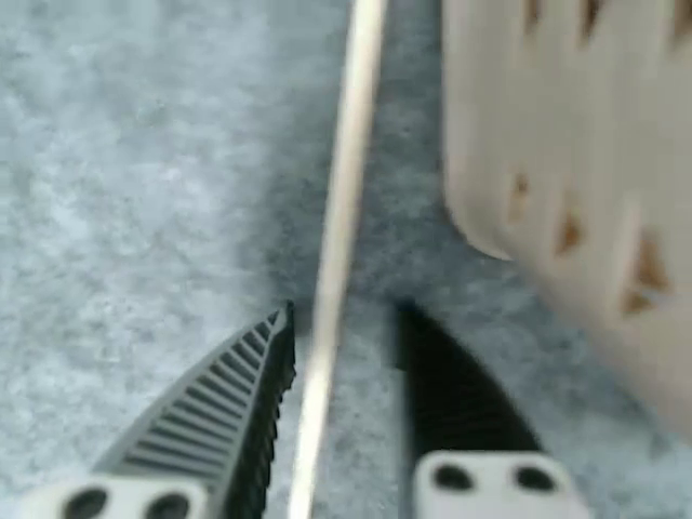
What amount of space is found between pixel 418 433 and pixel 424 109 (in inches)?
2.51

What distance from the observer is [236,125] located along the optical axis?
102 millimetres

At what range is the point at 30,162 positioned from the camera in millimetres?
103

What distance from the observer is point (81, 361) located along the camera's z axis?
0.398ft

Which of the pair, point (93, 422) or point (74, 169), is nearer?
point (74, 169)

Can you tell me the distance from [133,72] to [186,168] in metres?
0.02

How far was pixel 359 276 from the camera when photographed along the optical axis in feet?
0.38

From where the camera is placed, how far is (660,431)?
0.14 meters

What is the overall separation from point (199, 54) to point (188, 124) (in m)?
0.01

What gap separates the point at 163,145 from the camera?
0.337 ft

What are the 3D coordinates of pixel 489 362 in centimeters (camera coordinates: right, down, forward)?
(3.7, 2.6, 12.6)

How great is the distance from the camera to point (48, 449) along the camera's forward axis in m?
0.13

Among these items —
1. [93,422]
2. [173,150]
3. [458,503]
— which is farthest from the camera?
[93,422]

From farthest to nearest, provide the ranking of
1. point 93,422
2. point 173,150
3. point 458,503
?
point 93,422 → point 173,150 → point 458,503

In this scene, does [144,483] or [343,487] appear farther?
[343,487]

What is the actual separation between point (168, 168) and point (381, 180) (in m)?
0.05

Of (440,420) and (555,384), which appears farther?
(555,384)

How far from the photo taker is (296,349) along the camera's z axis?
12.2cm

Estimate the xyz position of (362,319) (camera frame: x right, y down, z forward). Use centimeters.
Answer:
(0.5, 1.5, 11.9)

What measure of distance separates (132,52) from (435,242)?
7.4 cm

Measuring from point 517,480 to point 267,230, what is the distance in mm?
69

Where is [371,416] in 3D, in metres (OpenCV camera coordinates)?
(0.007, 0.042, 0.130)

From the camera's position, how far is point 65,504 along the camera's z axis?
67mm
